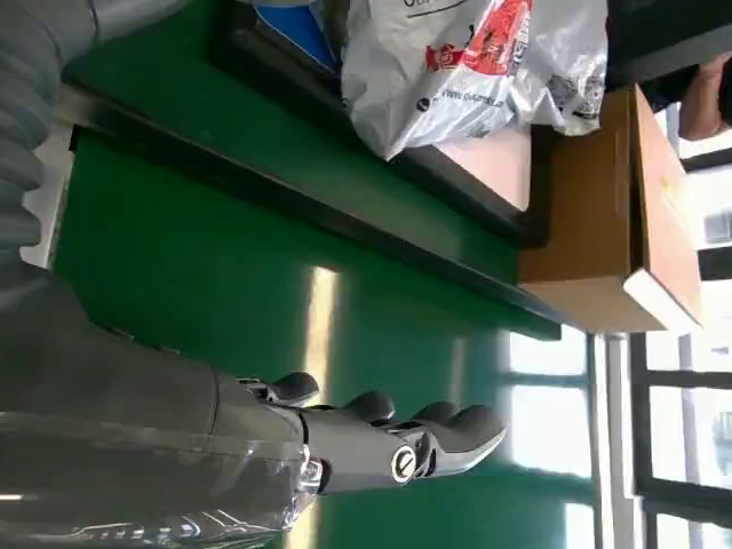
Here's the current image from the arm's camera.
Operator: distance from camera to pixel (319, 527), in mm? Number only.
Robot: 339
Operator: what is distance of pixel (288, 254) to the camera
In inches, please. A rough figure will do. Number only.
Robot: 13
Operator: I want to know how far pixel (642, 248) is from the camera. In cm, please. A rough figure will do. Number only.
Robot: 40
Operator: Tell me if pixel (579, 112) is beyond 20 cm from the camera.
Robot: Yes.
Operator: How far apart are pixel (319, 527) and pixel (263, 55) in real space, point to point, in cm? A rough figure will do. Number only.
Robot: 30
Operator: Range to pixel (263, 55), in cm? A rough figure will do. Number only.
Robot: 25
